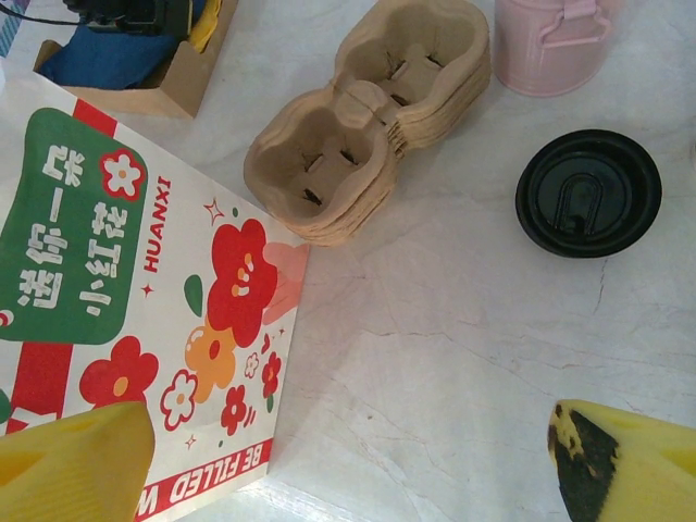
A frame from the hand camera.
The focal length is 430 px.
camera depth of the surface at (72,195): 7.1 inches
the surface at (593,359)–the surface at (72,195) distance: 13.4 inches
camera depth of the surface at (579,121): 13.9 inches
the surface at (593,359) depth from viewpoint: 12.2 inches
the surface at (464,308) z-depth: 13.6 inches
